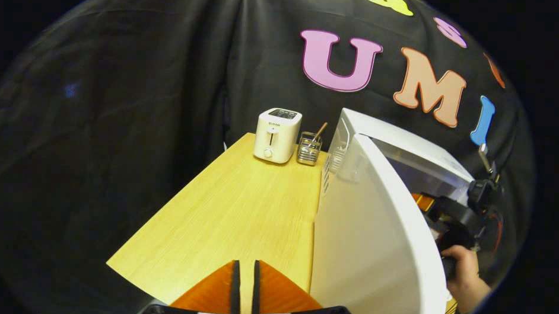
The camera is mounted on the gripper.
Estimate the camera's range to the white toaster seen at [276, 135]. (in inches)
about 22.9 inches
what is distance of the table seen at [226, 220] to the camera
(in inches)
about 13.9 inches
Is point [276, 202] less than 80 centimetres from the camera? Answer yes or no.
yes
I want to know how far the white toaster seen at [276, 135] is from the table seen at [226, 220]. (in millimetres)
about 332 millimetres
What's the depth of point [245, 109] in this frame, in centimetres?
about 83.1 centimetres
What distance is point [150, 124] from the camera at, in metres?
about 0.412 metres
